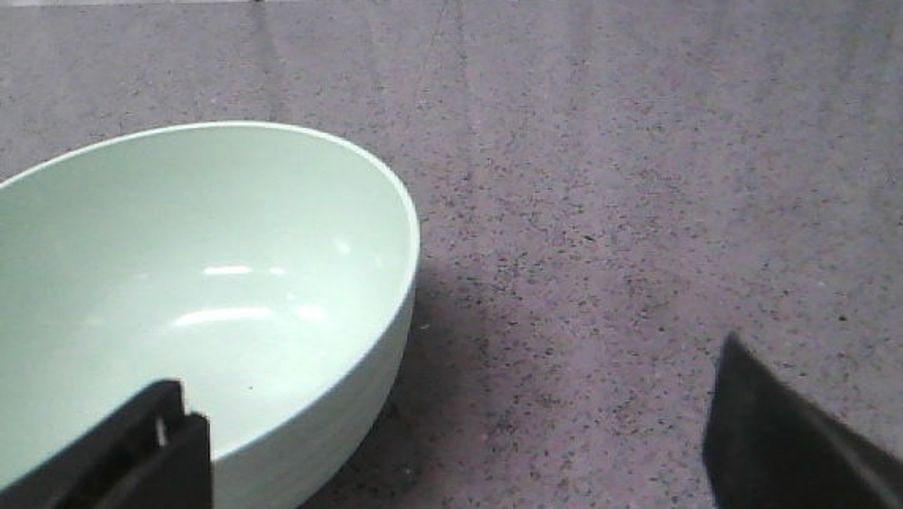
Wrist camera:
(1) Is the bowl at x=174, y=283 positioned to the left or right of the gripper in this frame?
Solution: left
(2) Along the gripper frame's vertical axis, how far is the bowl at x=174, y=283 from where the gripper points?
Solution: down: 0.091 m
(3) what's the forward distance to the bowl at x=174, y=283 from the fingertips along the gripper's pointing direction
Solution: about 0.241 m
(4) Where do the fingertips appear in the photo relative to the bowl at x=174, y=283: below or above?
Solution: below
